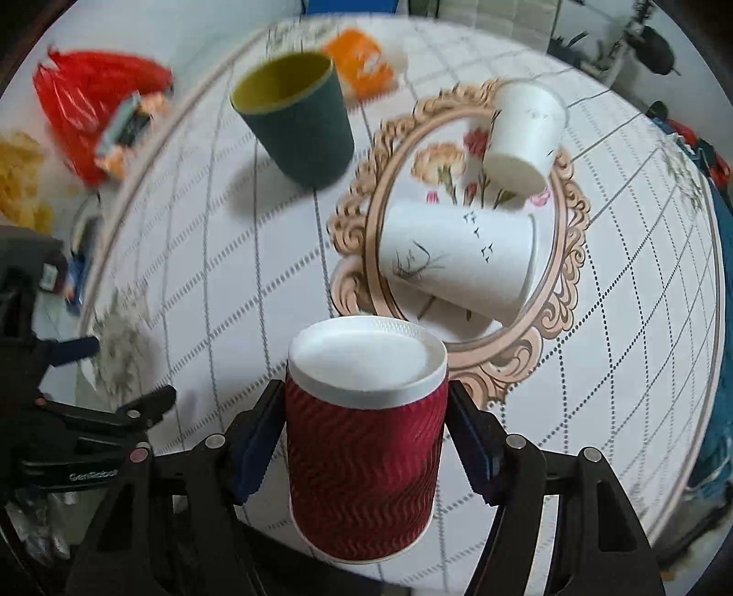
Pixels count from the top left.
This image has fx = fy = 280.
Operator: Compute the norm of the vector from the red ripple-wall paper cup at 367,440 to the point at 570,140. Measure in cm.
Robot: Approx. 33.3 cm
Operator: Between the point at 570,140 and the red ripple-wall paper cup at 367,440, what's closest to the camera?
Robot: The red ripple-wall paper cup at 367,440
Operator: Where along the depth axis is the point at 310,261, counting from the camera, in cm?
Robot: Approx. 21.2 cm
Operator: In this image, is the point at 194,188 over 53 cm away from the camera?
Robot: Nope
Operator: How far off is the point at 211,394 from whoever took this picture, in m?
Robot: Approx. 0.207 m
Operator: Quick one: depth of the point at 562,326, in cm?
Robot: Approx. 17.8 cm
